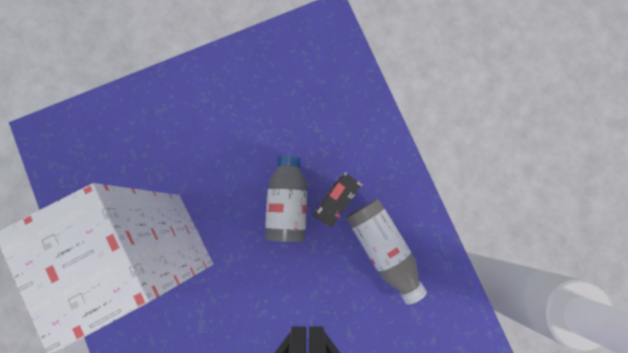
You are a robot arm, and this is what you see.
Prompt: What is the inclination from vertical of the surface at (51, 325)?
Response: 90°

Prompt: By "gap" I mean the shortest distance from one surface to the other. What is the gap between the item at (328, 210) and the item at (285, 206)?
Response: 0.8 centimetres

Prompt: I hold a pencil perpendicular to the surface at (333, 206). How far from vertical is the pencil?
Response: 0°

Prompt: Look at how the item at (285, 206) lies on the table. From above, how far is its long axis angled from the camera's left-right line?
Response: 87°

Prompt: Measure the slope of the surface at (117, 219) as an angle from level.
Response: 90°

